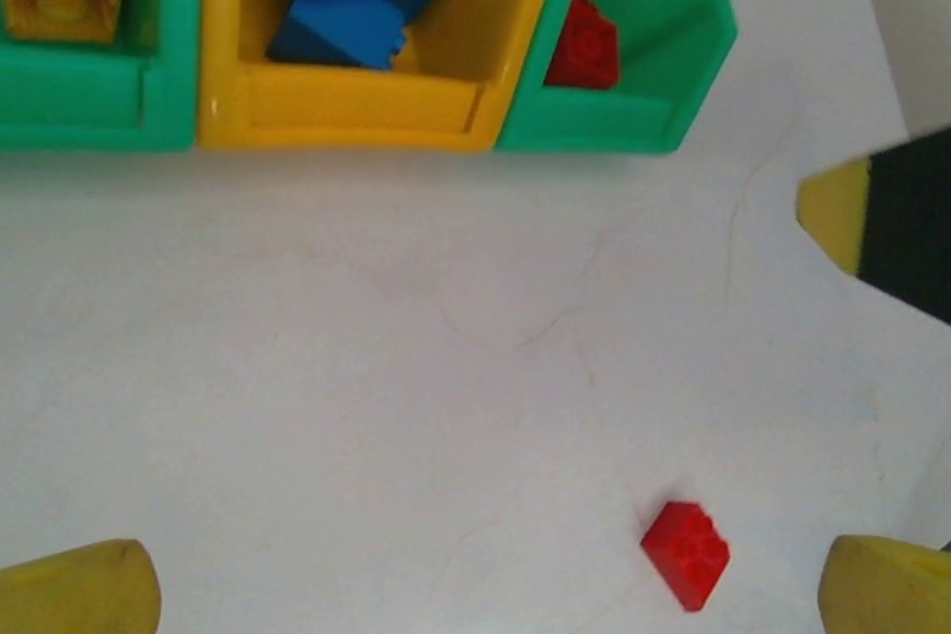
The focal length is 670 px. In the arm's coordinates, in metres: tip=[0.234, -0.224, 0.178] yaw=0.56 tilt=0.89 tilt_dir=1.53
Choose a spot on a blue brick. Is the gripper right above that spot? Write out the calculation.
Blue brick: at (349, 29)
Where the gripper would land: (213, 527)
Gap right in the image ≈ 0.024 m
Gap up in the image ≈ 0.179 m
Image right, in the arm's axes = (cos(yaw), sin(yaw)) = (cos(0.56), sin(0.56)) = (0.847, 0.531)
Image up, in the arm's axes = (-sin(yaw), cos(yaw)) = (-0.531, 0.847)
Move = gap right * image right + gap up * image up = 0.024 * (0.847, 0.531) + 0.179 * (-0.531, 0.847) = (-0.075, 0.164) m
New position = tip + move = (0.234, -0.224) + (-0.075, 0.164) = (0.159, -0.060) m
Length of the move = sqrt((-0.075)^2 + 0.164^2) = 0.180 m
Lined up (within 0.02 m)? 0.180 >= 0.02, so no
